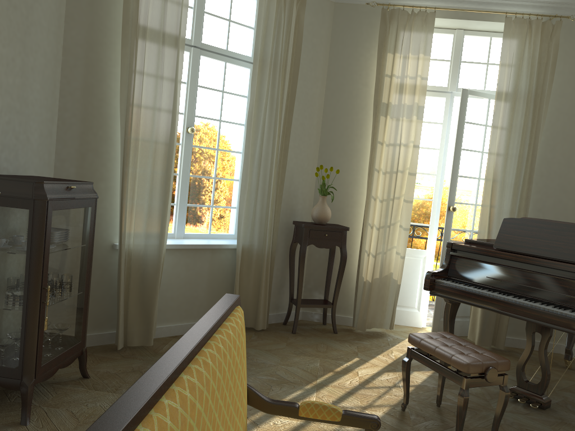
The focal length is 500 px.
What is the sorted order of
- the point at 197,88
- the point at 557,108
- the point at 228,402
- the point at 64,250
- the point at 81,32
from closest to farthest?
the point at 228,402, the point at 64,250, the point at 81,32, the point at 197,88, the point at 557,108

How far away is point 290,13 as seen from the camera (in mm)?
4784

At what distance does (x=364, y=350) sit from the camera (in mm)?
4740

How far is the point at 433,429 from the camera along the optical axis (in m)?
3.28

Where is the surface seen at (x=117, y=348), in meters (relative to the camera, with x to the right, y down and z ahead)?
(-1.42, 1.10, 4.14)

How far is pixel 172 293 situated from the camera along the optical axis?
14.9 ft

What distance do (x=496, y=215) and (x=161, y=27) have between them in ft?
12.0

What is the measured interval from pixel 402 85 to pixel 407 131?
48cm

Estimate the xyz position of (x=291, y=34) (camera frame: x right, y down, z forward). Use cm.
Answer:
(4, -175, 480)

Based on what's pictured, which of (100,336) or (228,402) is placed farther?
(100,336)

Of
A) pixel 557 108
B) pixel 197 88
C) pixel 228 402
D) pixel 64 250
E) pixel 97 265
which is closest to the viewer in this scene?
pixel 228 402

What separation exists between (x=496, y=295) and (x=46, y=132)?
139 inches

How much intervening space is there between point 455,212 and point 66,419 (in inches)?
164

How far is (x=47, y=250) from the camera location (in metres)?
2.85

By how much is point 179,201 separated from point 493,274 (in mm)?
2866

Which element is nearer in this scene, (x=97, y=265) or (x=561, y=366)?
(x=97, y=265)

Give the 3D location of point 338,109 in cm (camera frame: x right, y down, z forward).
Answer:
(56, -115, 542)

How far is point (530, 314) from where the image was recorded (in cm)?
346

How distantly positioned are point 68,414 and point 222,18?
3723mm

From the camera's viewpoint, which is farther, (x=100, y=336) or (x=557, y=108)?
(x=557, y=108)

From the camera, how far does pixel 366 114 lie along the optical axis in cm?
539

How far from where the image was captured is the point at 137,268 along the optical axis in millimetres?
4137

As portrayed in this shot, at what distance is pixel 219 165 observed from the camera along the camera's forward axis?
16.6 feet
